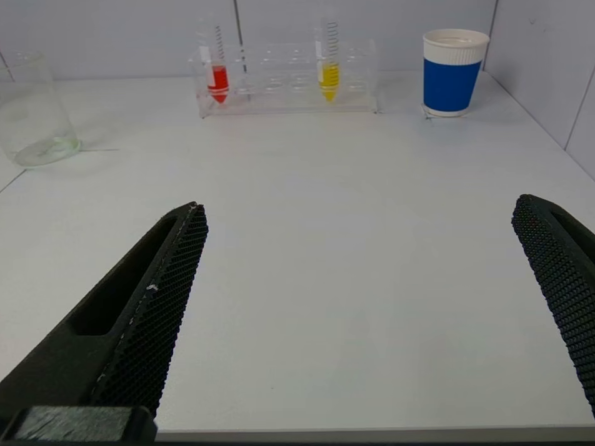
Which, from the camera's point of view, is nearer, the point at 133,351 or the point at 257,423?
the point at 133,351

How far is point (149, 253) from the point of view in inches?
4.10

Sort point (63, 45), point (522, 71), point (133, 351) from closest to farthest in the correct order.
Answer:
point (133, 351) < point (522, 71) < point (63, 45)

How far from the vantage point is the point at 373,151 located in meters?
0.454

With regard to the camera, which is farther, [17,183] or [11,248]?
[17,183]

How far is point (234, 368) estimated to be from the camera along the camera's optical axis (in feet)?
0.812

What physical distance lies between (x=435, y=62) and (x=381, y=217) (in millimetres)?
238

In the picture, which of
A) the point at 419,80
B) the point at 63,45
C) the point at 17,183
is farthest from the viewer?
the point at 63,45

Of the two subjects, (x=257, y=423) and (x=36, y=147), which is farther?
(x=36, y=147)

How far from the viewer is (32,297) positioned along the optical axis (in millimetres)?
311

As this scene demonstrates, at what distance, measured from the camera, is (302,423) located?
21.7 cm

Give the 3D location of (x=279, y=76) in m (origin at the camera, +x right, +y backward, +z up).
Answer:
(-0.027, -0.633, 0.226)

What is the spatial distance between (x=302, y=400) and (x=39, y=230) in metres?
0.292

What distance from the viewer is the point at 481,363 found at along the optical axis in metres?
0.235

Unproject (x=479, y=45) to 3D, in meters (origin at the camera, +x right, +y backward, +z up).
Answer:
(0.208, -0.450, 0.203)

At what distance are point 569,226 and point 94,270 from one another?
0.327 m

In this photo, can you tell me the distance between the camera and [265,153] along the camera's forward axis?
46.5 centimetres

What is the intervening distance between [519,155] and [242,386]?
37.2cm

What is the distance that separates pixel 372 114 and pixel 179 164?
0.252 m

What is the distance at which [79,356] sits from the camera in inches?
2.93

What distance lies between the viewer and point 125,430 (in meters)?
0.061

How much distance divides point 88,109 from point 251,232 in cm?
40.2

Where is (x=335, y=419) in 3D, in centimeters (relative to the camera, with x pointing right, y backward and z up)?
(2.1, -21.7, -10.6)
